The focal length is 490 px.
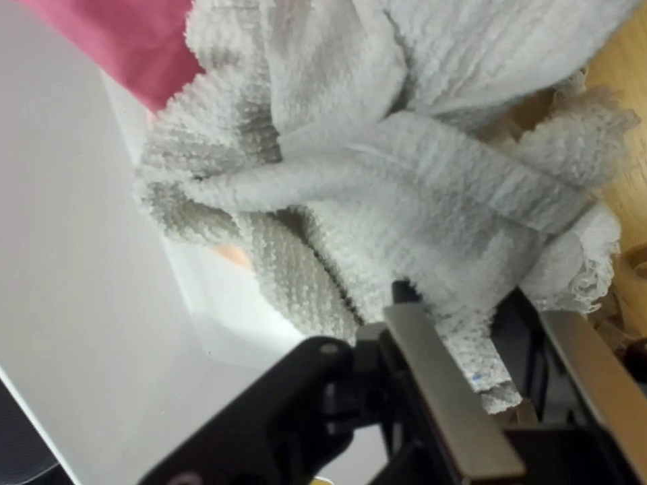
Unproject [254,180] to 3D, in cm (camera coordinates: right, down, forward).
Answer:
(-2.1, -1.9, 15.4)

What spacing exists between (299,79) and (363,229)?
48mm

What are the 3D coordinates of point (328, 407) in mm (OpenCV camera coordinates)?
(1, 38, 112)

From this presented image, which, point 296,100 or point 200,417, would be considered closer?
point 296,100

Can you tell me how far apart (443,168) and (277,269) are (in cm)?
6.7

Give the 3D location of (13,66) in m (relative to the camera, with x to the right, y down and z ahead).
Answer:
(-0.196, -0.112, 0.334)

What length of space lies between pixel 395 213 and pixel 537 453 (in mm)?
73

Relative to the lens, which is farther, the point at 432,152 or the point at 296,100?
the point at 296,100

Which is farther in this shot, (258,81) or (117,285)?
(117,285)

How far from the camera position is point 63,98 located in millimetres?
369

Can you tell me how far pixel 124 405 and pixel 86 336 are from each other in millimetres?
82

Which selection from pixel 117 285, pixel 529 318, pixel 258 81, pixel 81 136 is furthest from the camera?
pixel 117 285

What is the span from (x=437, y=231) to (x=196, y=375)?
0.442m

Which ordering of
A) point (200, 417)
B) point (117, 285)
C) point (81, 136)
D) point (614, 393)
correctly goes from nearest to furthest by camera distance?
1. point (614, 393)
2. point (81, 136)
3. point (117, 285)
4. point (200, 417)

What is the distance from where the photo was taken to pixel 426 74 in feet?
0.430

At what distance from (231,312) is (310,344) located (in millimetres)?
380

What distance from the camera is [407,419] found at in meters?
0.099

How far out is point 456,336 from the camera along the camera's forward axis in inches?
5.95

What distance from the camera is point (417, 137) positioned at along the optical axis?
129 mm

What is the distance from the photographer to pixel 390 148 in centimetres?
13.4

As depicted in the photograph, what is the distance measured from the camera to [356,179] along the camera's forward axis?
0.454 feet

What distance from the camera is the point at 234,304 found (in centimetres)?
47.9

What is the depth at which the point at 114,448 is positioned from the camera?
44.4cm
